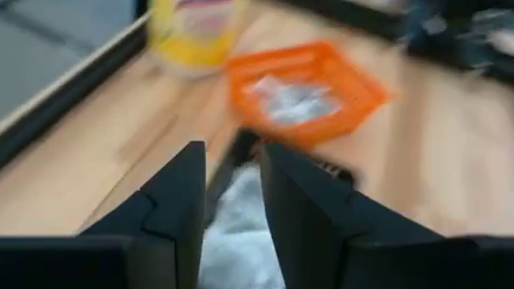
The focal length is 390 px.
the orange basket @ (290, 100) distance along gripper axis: 33 centimeters
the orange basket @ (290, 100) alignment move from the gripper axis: 10 centimeters to the right and 11 centimeters down
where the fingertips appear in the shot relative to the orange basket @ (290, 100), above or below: below
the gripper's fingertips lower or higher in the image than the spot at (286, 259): higher
